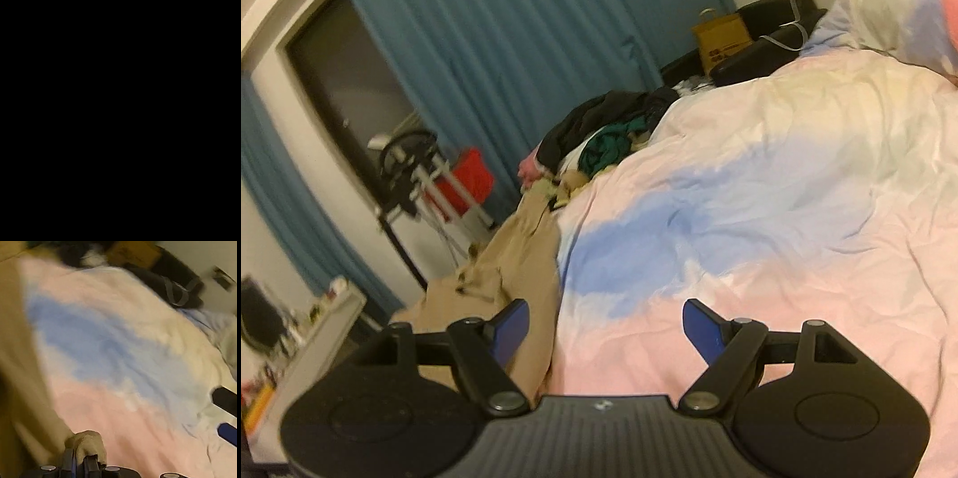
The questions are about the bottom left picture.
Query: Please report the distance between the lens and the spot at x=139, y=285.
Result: Maybe 78.0 cm.
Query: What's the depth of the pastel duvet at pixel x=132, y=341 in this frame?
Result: Roughly 59.5 cm.
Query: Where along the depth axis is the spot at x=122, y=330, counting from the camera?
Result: That's 60.2 cm.
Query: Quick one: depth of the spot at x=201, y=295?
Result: It's 173.2 cm away.
